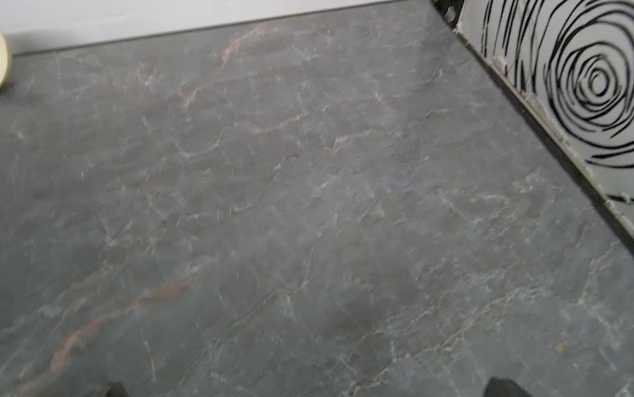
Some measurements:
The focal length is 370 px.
Input: Find the distance between the point at (149, 164) and the camera. Answer in m. No need to be exact.
Output: around 0.28 m
Input: Find the distance between the point at (28, 58) and the camera. Answer in m. No need to be exact.
Output: around 0.35 m
Input: Find the distance between the point at (632, 215) and the camera. Answer in m. No need to be exact.
Output: around 0.30 m
Input: Find the distance between the point at (70, 7) and the camera. Answer in m. No need to be exact.
Output: around 0.38 m
Input: Find the distance between the point at (409, 213) and the camera. Answer in m. No need to be exact.
Output: around 0.25 m
Input: Find the distance between the point at (601, 139) and the camera. Answer in m. No need to be exact.
Output: around 0.31 m
Input: Range to the point at (272, 245)? Answer in m. No need to be exact.
Output: around 0.24 m
